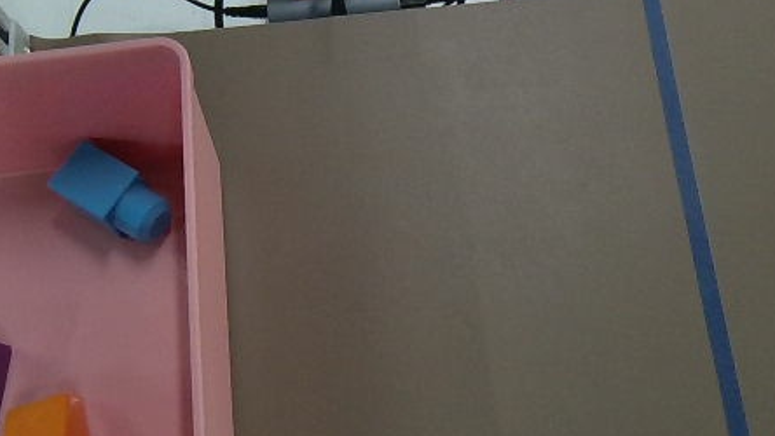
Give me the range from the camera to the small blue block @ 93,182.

41.9 cm

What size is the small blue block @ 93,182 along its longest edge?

6.2 cm

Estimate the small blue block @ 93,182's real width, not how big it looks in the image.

3.2 cm

